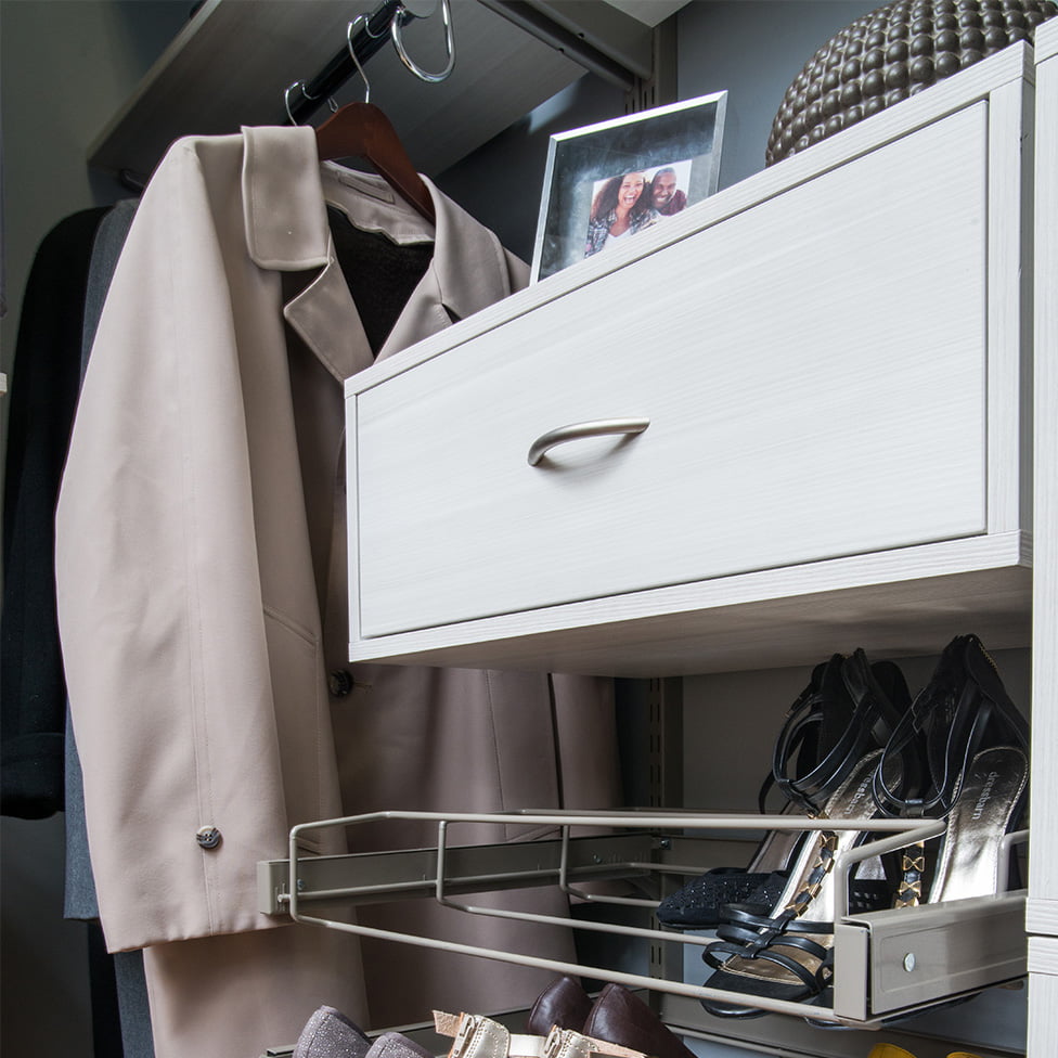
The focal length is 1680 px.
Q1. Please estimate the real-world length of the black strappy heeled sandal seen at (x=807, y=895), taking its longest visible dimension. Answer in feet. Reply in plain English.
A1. The real-world length of the black strappy heeled sandal seen at (x=807, y=895) comes to approximately 0.8 feet.

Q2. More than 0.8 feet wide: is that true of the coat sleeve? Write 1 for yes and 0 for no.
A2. 0

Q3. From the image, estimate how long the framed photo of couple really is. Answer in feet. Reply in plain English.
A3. In the real world, the longest dimension of the framed photo of couple is about 0.6 feet.

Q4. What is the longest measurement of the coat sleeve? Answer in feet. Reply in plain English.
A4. In the real world, the longest dimension of the coat sleeve is about 2.1 feet.

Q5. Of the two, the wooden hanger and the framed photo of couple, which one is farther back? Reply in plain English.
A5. Ranking the wooden hanger and the framed photo of couple by depth, the farther comes out as the wooden hanger.

